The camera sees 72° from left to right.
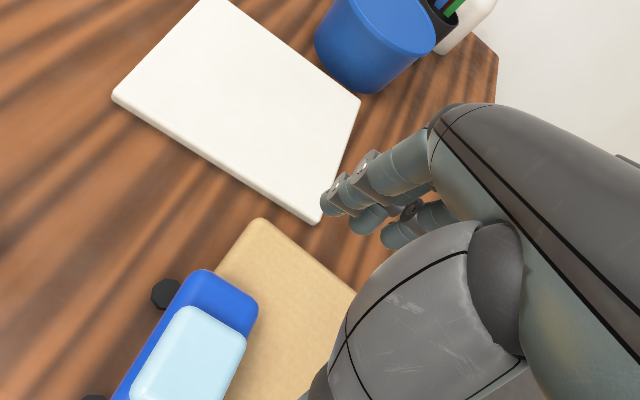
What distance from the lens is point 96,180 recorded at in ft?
1.348

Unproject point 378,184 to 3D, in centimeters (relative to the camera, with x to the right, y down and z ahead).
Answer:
(2.4, -0.6, 18.1)

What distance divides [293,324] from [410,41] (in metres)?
0.429

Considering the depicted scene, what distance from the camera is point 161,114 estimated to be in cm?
45.9

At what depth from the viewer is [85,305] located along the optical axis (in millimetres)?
361

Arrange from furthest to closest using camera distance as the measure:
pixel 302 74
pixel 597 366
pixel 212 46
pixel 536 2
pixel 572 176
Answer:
pixel 536 2 > pixel 302 74 > pixel 212 46 > pixel 572 176 > pixel 597 366

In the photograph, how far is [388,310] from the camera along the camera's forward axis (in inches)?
3.64

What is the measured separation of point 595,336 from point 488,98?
0.956 meters

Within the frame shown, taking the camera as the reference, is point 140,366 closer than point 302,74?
Yes

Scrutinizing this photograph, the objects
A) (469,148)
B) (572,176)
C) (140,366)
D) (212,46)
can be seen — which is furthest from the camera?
(212,46)

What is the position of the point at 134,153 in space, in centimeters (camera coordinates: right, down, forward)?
(-18.6, -4.7, 44.3)

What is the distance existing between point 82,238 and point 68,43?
0.217 metres

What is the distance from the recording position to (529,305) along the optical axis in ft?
0.243

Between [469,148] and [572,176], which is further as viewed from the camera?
[469,148]

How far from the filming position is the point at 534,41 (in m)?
1.076

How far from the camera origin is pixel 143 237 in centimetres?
41.1

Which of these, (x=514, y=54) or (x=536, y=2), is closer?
(x=536, y=2)

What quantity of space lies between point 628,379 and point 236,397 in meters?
0.357

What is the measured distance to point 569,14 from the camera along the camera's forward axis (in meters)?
1.010

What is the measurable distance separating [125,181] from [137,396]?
214mm

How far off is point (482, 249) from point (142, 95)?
445mm

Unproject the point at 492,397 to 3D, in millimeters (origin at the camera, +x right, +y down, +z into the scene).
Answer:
(637, 730, 1631)

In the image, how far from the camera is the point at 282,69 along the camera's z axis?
59.2cm
